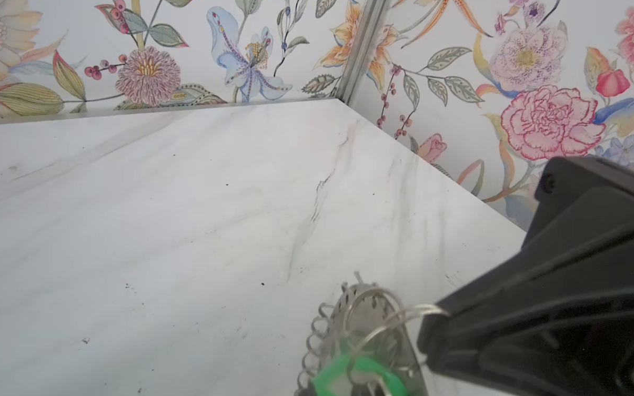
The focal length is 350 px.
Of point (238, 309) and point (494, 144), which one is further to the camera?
point (494, 144)

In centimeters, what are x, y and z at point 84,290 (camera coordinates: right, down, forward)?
(-17.9, 6.7, 28.2)

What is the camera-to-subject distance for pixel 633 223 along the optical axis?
3.91 inches

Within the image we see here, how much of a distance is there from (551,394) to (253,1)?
0.614 meters

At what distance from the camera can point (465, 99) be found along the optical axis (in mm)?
707

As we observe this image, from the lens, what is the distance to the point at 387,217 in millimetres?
500

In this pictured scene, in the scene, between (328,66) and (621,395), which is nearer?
(621,395)

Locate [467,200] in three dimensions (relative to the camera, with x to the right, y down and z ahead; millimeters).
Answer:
(275, 4, 632)

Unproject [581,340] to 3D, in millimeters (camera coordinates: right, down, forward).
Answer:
(88, 44, 112)

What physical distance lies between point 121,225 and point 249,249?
0.120m

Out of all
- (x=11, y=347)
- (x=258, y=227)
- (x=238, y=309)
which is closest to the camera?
(x=11, y=347)

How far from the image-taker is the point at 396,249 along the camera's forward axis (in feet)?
1.473

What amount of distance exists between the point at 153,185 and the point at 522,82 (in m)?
0.632

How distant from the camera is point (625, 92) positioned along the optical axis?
547 millimetres

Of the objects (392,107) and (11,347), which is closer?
(11,347)

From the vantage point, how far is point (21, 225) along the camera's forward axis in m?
0.309

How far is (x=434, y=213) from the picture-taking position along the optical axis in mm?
555

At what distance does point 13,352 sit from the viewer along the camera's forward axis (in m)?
0.236

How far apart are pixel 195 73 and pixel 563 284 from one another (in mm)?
588

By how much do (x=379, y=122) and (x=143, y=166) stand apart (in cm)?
57.3

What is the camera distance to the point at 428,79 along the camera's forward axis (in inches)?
29.50

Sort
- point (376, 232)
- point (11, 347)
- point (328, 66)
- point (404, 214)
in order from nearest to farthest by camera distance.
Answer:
point (11, 347)
point (376, 232)
point (404, 214)
point (328, 66)

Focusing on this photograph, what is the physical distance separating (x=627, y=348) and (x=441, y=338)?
0.060 metres
